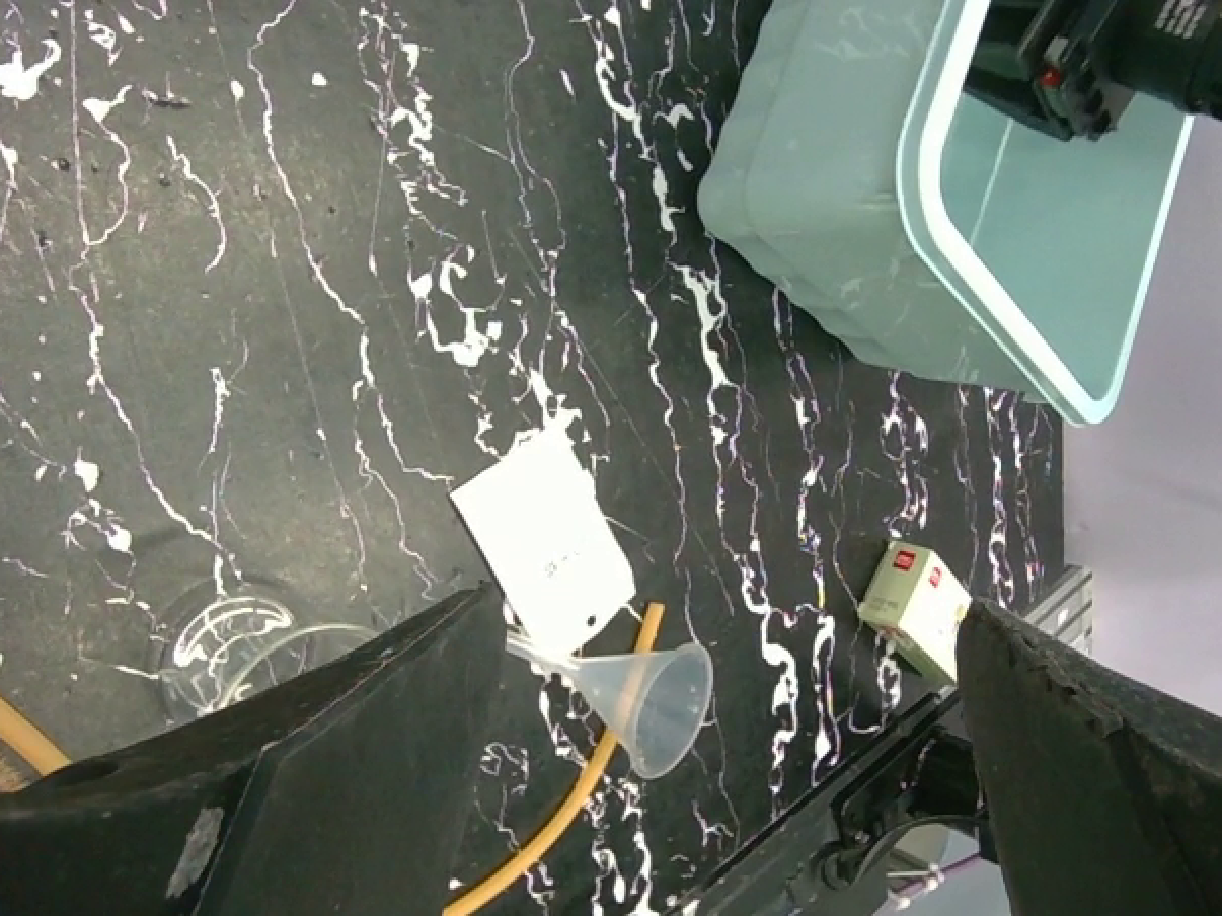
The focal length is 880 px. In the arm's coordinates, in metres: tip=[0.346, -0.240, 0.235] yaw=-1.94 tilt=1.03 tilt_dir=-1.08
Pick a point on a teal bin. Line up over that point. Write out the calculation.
Teal bin: at (837, 197)
Spot straight below the gripper: (259, 471)
Gap right in the picture ≈ 0.179 m
Gap up in the picture ≈ 0.098 m
Picture right, in the arm's axes = (cos(yaw), sin(yaw)) = (cos(-1.94), sin(-1.94)) = (-0.361, -0.933)
Picture up, in the arm's axes = (-sin(yaw), cos(yaw)) = (0.933, -0.361)
Move = gap right × picture right + gap up × picture up = 0.179 × (-0.361, -0.933) + 0.098 × (0.933, -0.361) = (0.027, -0.202) m
New position = tip + move = (0.346, -0.240) + (0.027, -0.202) = (0.373, -0.442) m
Distance to move = √(0.027² + (-0.202)²) = 0.204 m
Already lined up (within 0.02 m)? 0.204 ≥ 0.02, so no
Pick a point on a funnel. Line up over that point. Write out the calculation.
Funnel: at (647, 690)
Spot straight below the gripper: (259, 471)
Gap right in the picture ≈ 0.142 m
Gap up in the picture ≈ -0.110 m
Picture right, in the arm's axes = (cos(yaw), sin(yaw)) = (cos(-1.94), sin(-1.94)) = (-0.361, -0.933)
Picture up, in the arm's axes = (-sin(yaw), cos(yaw)) = (0.933, -0.361)
Move = gap right × picture right + gap up × picture up = 0.142 × (-0.361, -0.933) + (-0.110) × (0.933, -0.361) = (-0.154, -0.093) m
New position = tip + move = (0.346, -0.240) + (-0.154, -0.093) = (0.192, -0.333) m
Distance to move = √((-0.154)² + (-0.093)²) = 0.180 m
Already lined up (within 0.02 m)? 0.180 ≥ 0.02, so no
